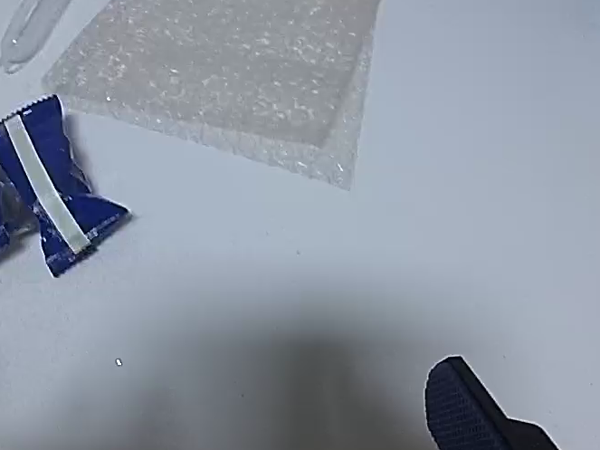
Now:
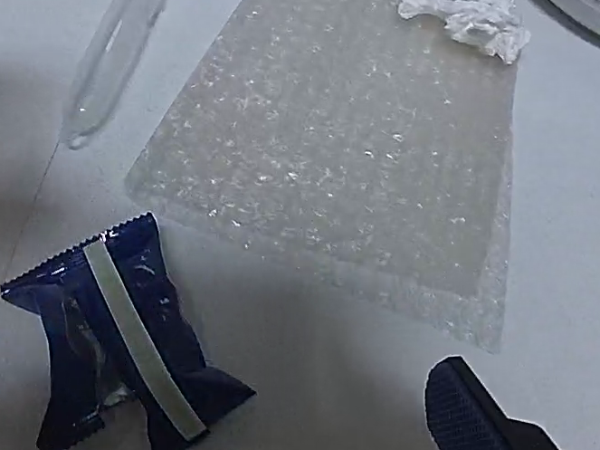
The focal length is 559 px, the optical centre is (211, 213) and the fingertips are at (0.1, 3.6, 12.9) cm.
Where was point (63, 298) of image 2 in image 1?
out of view
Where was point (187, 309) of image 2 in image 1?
[81, 160]
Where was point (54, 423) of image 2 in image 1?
out of view
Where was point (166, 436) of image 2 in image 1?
[58, 249]
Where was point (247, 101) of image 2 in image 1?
[145, 25]
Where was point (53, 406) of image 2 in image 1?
out of view
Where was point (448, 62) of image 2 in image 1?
out of view
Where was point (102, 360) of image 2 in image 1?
[18, 202]
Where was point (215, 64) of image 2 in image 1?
[121, 2]
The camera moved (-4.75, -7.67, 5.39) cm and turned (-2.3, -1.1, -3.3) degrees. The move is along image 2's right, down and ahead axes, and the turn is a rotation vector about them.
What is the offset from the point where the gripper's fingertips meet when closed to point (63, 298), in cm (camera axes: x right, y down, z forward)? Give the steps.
Same point in image 1: out of view, so can't triangulate
Depth ≈ 19.8 cm
Right of the camera ≈ -5.4 cm
Down from the camera ≈ 3.1 cm
Offset = (right, down, depth) - fingertips = (-5.4, 3.1, 19.8) - (0.1, 3.6, 12.9) = (-5.5, -0.5, 6.9) cm
If I closed now, would that point be between the fingertips? no
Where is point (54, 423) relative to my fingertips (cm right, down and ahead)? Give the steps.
Same point in image 1: out of view, so can't triangulate
Depth ≈ 17.6 cm
Right of the camera ≈ -5.4 cm
Down from the camera ≈ 7.2 cm
Offset = (right, down, depth) - fingertips = (-5.4, 7.2, 17.6) - (0.1, 3.6, 12.9) = (-5.5, 3.6, 4.7) cm
If I closed now, would that point be between the fingertips? no
